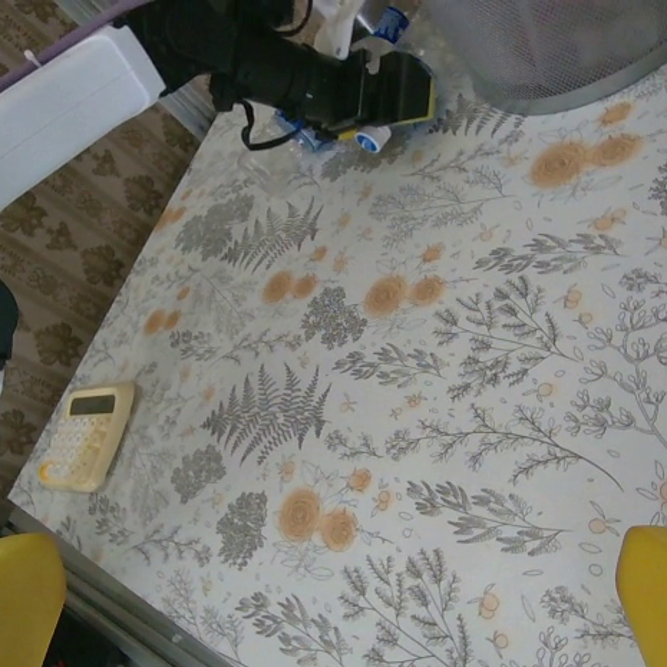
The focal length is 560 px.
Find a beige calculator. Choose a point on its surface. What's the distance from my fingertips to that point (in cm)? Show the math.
Where the fingertips would meet: pixel (341, 557), depth: about 9.3 cm
Beige calculator: pixel (92, 423), depth: about 64.3 cm
Ahead = object depth - fingertip depth = 64.3 - 9.3 = 55.0 cm
Right of the fingertips: about -28.0 cm
Down from the fingertips: about 5.7 cm
Total distance = sqrt(ahead^2 + right^2 + down^2) = sqrt(55.0^2 + (-28.0)^2 + 5.7^2) = 62.0 cm
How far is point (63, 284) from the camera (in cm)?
83.5
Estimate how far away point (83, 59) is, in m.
0.374
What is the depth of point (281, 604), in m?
0.398
